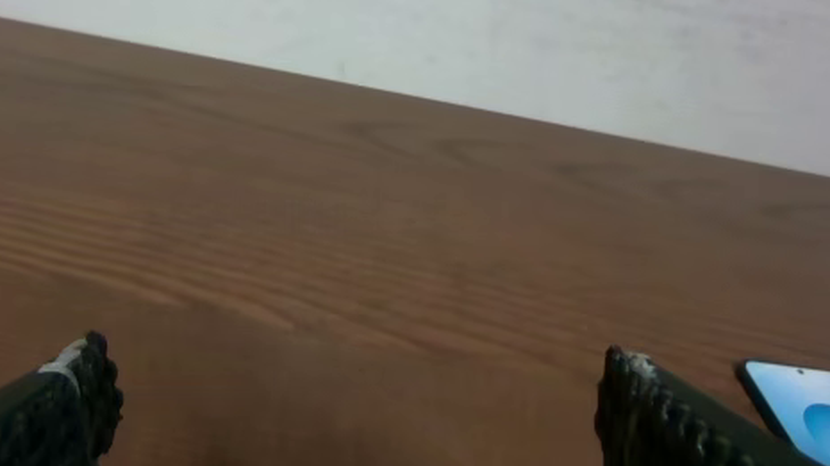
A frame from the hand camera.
To face the phone at <816, 404> head-on, the hand should translate 25.2 cm right and 18.1 cm down.
The distance between the lens and the phone at <816, 404> is 31.9 cm.
